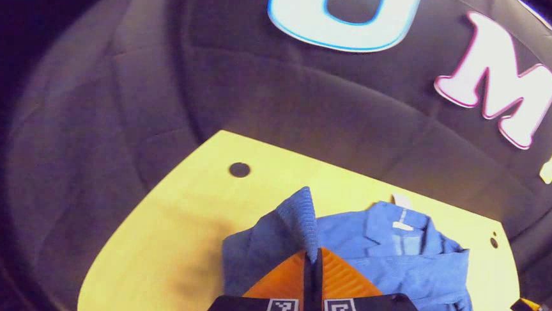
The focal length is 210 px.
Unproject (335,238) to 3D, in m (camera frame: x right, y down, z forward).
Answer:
(0.109, 0.178, 0.346)

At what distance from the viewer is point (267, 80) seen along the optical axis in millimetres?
425

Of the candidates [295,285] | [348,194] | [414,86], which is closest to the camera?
[295,285]

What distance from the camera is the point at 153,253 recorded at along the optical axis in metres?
0.297

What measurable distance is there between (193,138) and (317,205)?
0.443 m

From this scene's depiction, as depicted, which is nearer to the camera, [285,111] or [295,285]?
[295,285]

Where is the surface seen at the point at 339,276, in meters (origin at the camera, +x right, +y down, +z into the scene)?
(0.032, 0.074, 0.089)

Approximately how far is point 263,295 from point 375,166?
49.9cm

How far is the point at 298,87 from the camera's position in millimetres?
416

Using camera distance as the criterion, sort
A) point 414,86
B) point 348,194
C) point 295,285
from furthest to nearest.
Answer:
1. point 348,194
2. point 414,86
3. point 295,285

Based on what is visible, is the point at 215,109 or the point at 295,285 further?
the point at 215,109

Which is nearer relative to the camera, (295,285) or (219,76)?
(295,285)

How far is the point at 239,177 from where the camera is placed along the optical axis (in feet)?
1.542

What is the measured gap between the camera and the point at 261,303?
0.064 meters

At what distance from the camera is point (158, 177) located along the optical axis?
62.4 centimetres

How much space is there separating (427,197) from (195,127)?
75.4 centimetres

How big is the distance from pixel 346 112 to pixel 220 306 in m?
0.439

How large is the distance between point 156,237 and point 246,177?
256mm

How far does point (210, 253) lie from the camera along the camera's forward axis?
1.040 ft

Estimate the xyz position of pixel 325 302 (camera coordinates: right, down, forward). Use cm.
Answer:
(1.8, 6.8, 6.1)

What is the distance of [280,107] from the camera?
18.30 inches

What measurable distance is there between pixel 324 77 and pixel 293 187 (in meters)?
0.282

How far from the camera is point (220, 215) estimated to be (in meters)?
0.385
